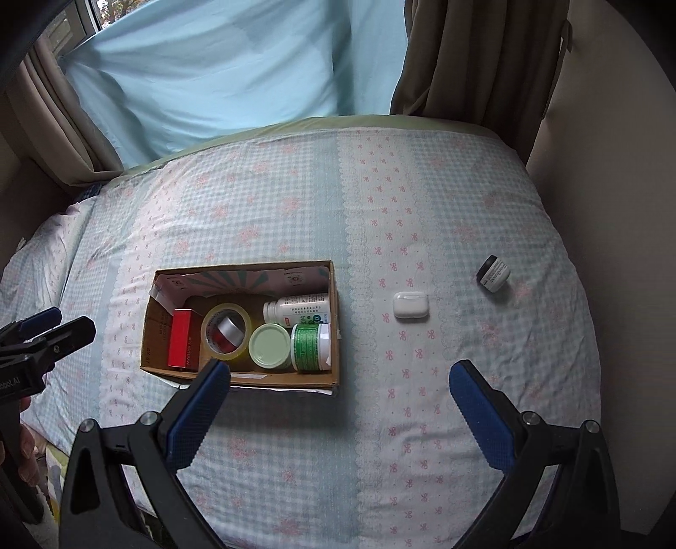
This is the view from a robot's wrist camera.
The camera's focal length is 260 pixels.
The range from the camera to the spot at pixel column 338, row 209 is 50 centimetres.
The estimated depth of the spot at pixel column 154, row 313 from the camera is 36 centimetres.
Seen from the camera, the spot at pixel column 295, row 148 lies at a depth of 60 centimetres.
